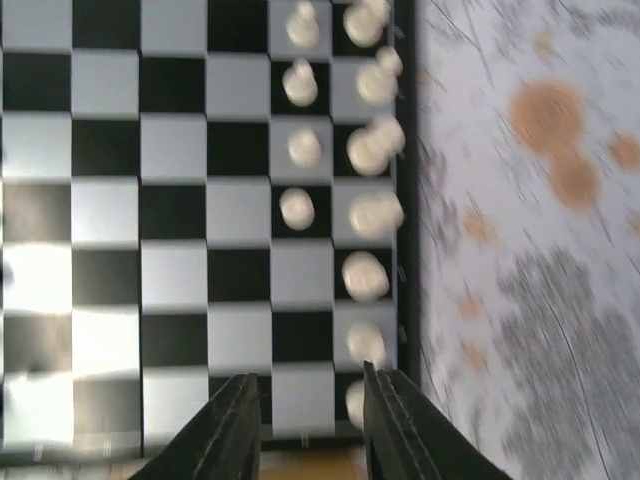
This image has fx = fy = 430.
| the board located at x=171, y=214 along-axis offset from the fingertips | 0.124 m |
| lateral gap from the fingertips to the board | 0.075 m to the left |
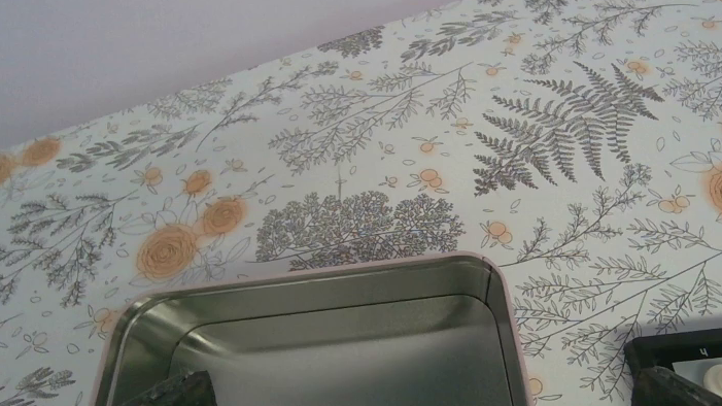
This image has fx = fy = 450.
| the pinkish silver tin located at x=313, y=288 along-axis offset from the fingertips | 0.108 m |
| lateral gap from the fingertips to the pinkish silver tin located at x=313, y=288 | 0.050 m to the left |
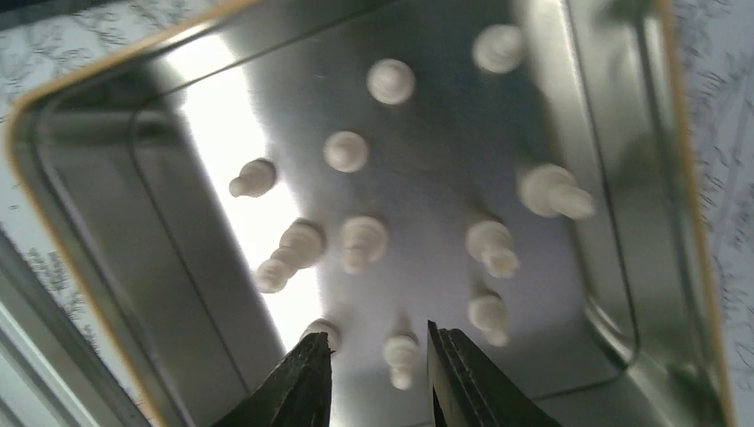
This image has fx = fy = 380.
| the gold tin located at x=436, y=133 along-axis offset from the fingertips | 0.079 m |
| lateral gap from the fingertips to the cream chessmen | 0.016 m to the left |
